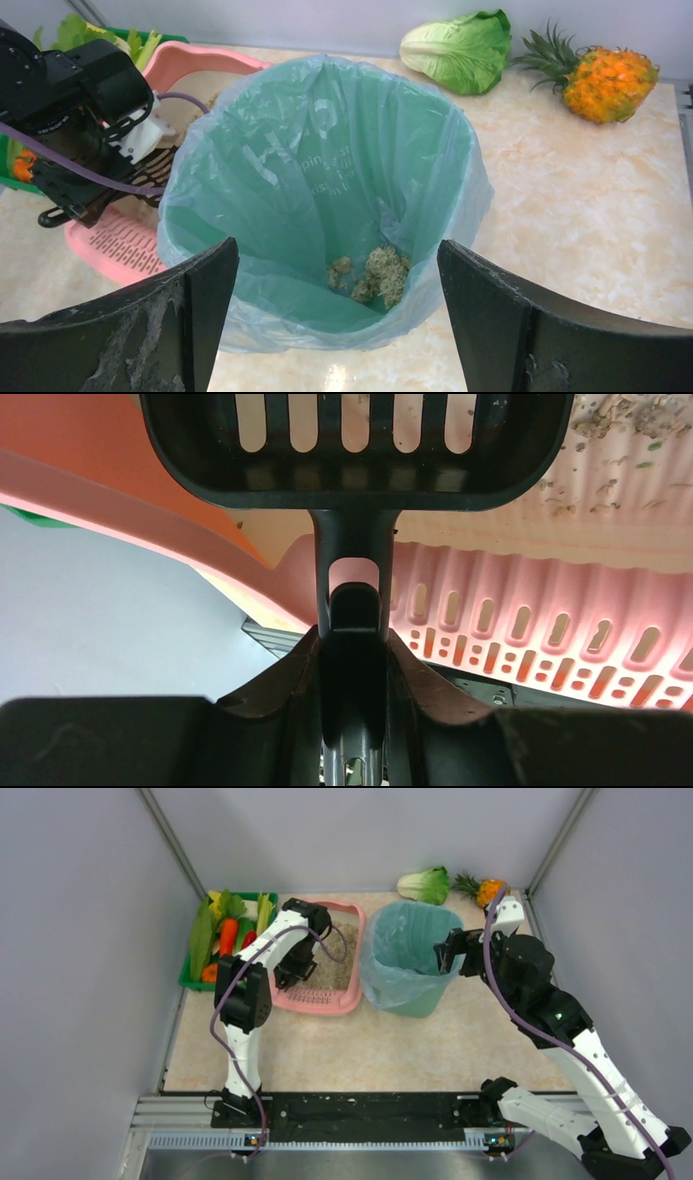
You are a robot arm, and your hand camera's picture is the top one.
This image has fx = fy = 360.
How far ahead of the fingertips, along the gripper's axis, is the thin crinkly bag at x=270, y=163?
17.5 centimetres
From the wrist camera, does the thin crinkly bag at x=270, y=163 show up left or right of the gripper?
left
